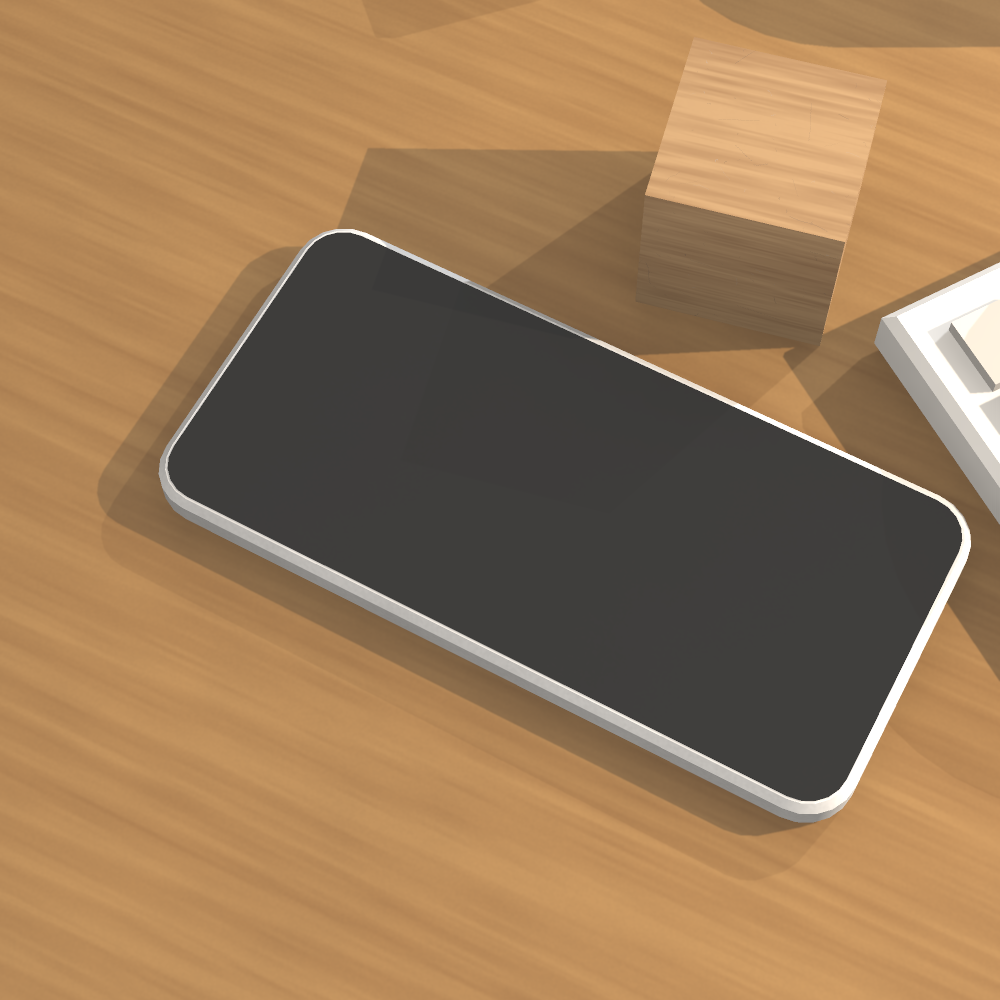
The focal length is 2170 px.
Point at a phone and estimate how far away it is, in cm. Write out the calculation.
Location: (572, 520)
Edges: (236, 344), (907, 680)
Apparent size = √((907 - 236)² + (680 - 344)²) = 750 px
Real size ≈ 14.9 cm
Distance = focal length × real size / apparent size = 2170 × 14.9 / 750 = 43.1 cm
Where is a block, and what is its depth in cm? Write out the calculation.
Location: (756, 189)
Edges: (720, 321), (785, 57)
Apparent size = √((785 - 720)² + (321 - 57)²) = 272 px
Real size ≈ 5.5 cm
Distance = focal length × real size / apparent size = 2170 × 5.5 / 272 = 43.9 cm
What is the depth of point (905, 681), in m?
0.409
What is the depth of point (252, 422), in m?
0.433
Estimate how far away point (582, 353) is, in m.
0.440
